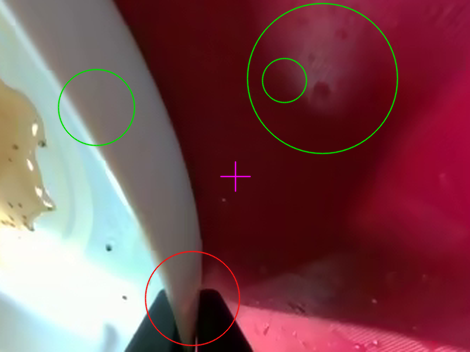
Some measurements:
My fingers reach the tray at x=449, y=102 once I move three centimetres to the right, five centimetres up and two centimetres back.
